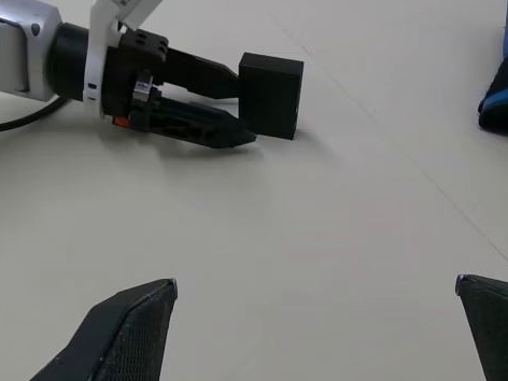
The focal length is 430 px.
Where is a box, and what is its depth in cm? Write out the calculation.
Position in the image: (272, 94)
Opposite edges: (262, 134), (273, 55)
Size in pixels = sqrt((273 - 262)^2 + (134 - 55)^2) = 80 px
True size ≈ 5.5 cm
Distance from the camera = focal length * true size / size in pixels = 430 * 5.5 / 80 = 29.6 cm
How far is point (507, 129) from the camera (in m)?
0.369
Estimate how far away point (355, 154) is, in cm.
32.8
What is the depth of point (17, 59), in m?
0.258
